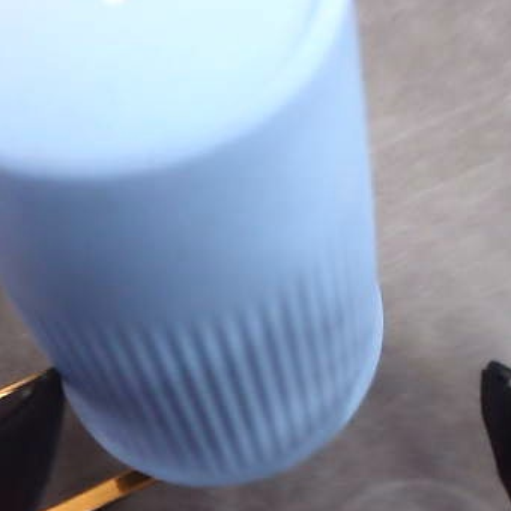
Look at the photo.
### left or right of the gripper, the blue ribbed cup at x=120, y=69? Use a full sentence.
Compared with the jaws, the blue ribbed cup at x=120, y=69 is off to the left.

